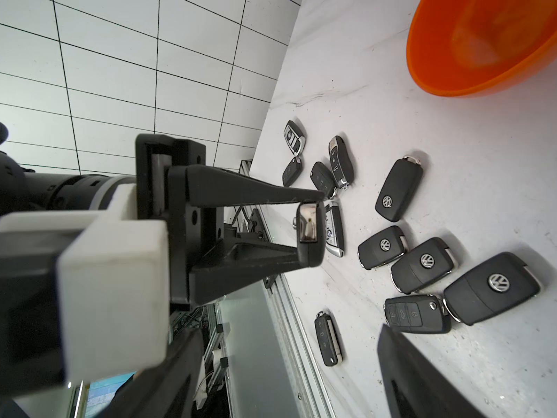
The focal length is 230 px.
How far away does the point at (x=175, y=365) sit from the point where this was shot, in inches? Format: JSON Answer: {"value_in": 3.1}
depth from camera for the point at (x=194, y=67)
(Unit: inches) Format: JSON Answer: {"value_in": 22.7}
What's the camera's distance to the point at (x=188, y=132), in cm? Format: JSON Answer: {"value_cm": 66.6}
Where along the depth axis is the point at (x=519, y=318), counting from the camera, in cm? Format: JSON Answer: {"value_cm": 17.3}
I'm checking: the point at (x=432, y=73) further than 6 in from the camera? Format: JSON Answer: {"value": true}
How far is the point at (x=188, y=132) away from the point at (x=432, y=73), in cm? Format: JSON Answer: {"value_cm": 61.2}
